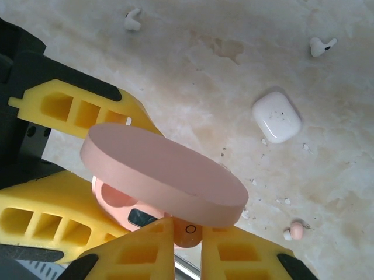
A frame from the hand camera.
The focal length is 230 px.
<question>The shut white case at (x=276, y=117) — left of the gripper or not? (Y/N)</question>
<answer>N</answer>
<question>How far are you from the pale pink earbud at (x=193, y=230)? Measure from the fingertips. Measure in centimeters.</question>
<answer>approx 0.5 centimeters</answer>
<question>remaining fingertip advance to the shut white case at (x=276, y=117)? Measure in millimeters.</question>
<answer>Around 189 millimeters to go.</answer>
